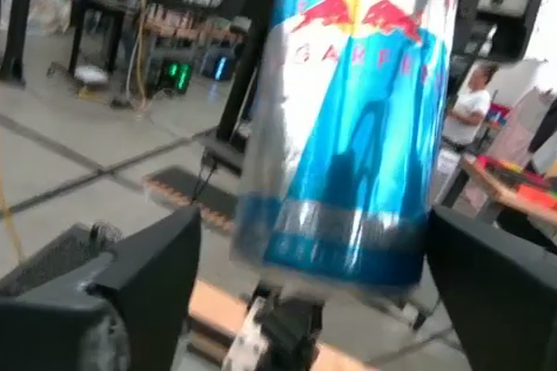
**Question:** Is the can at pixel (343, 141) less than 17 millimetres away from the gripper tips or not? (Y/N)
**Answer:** N.

